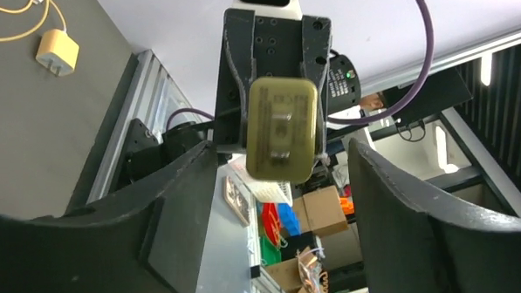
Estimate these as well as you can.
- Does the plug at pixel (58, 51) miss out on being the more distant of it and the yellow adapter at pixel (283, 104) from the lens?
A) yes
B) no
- B
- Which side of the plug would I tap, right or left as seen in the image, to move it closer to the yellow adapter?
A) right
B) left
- B
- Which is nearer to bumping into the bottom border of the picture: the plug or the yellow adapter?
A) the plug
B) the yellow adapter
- B
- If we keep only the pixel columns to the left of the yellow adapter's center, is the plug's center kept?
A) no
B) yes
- B
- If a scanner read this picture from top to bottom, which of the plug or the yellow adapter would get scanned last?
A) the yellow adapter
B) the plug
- A
